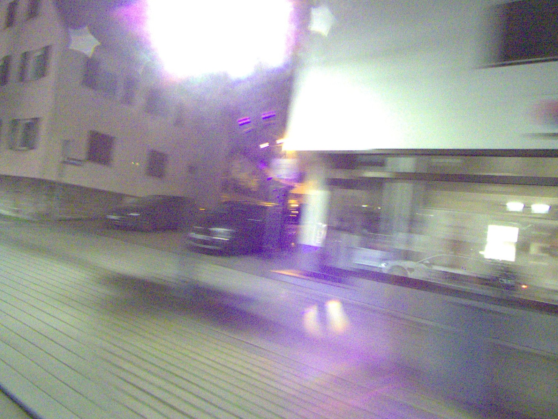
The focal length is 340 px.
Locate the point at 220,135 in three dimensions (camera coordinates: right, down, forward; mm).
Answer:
(-3660, -4457, 21869)

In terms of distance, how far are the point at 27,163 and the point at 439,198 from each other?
51.4 ft

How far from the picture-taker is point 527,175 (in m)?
6.73

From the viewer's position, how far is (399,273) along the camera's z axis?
6.43m

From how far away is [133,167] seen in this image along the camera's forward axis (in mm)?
16849

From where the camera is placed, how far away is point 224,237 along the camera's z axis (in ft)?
31.2

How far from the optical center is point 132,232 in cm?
1350

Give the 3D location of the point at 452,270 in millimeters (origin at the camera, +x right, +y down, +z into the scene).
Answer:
(3138, 1051, 6118)

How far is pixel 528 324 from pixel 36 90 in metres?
17.9

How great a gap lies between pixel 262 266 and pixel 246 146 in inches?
1289

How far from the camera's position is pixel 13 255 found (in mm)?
7285

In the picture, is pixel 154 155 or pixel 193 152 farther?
pixel 193 152

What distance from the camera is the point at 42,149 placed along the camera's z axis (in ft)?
45.2

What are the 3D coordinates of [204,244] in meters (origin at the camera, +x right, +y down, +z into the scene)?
(-2.09, 0.95, 9.65)

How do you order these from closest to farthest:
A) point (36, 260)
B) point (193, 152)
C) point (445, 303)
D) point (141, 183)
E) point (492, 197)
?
point (445, 303)
point (36, 260)
point (492, 197)
point (141, 183)
point (193, 152)

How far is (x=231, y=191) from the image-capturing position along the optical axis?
25.4 meters

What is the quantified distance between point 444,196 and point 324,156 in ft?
13.3

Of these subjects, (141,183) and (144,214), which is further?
(141,183)

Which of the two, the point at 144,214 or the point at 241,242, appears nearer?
the point at 241,242

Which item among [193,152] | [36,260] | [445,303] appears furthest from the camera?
[193,152]

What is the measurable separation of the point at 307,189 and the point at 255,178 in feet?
25.1

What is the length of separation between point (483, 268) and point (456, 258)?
1.43 ft

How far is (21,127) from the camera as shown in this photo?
15.1 meters
